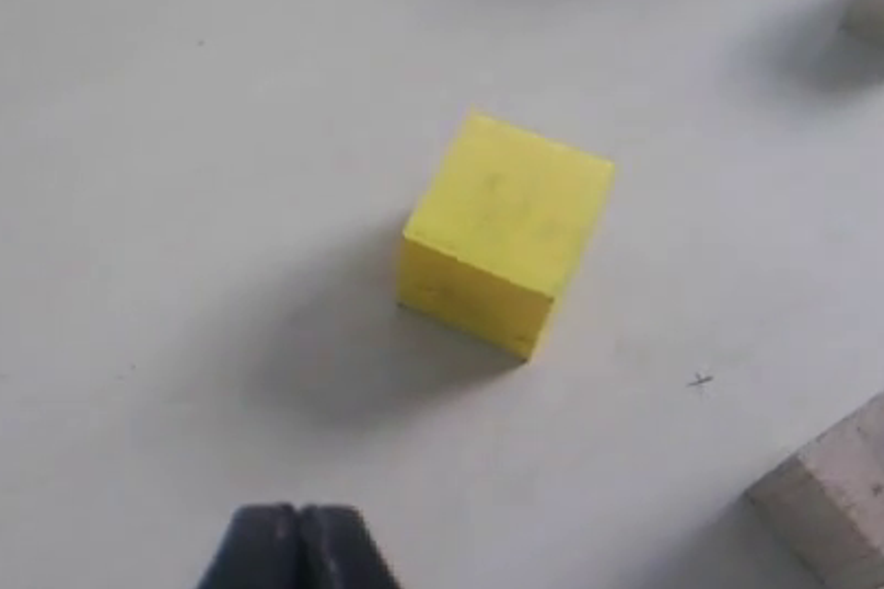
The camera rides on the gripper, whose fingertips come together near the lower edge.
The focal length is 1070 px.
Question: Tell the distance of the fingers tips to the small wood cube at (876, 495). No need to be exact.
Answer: 12 in

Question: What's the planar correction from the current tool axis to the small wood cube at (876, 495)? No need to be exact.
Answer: right by 7 in / down by 4 in

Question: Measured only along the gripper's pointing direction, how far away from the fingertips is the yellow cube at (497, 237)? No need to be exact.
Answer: 11 in

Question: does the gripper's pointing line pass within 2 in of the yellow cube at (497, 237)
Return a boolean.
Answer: false

